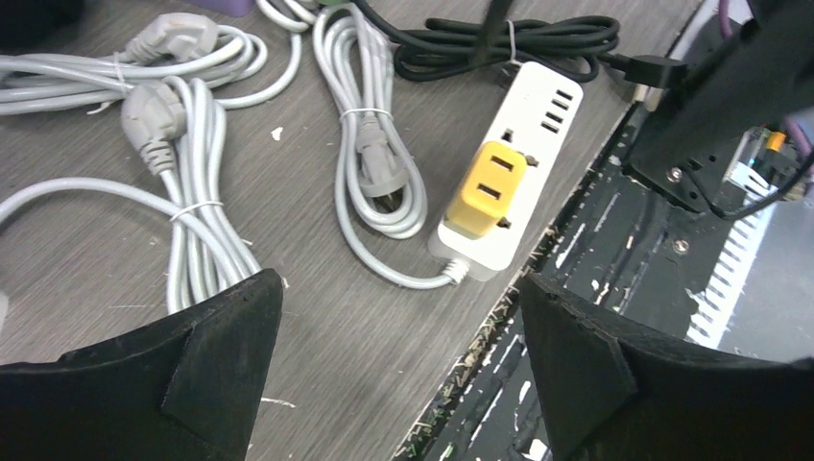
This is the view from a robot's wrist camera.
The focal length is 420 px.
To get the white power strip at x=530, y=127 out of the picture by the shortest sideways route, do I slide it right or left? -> right
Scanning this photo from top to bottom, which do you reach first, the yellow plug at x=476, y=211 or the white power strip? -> the white power strip
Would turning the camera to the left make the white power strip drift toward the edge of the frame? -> yes
